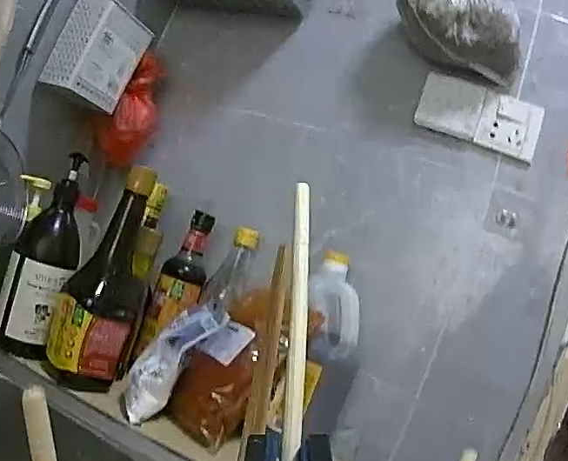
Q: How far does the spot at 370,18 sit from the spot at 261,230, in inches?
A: 14.5
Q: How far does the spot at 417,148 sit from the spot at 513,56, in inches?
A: 7.6
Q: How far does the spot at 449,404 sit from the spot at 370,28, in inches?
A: 21.9
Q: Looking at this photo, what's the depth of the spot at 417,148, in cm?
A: 71.6
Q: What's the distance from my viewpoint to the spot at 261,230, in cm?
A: 75.7
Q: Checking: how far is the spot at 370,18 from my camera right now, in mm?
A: 775
